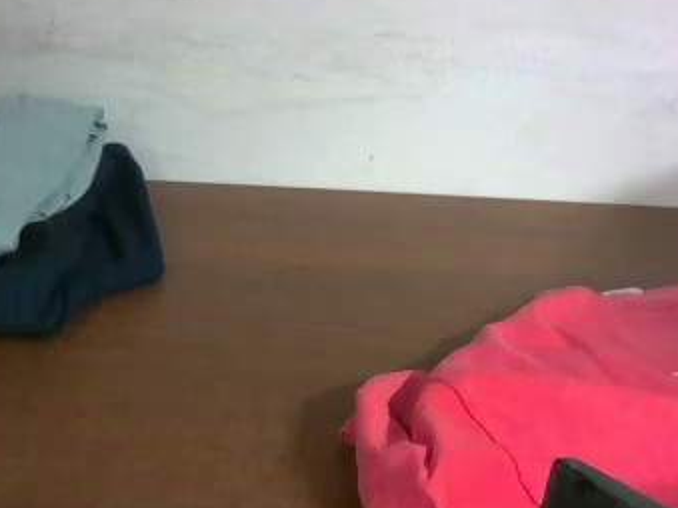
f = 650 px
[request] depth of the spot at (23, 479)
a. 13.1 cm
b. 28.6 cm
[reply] b
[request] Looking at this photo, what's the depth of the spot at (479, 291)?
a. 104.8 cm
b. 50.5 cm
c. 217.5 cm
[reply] b
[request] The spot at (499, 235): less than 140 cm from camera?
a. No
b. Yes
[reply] b
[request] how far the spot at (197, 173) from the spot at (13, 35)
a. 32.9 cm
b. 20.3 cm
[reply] b
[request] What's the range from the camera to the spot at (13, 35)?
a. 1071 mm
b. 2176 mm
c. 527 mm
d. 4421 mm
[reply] c
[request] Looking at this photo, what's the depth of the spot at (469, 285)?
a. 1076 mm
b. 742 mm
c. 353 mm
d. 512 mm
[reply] d
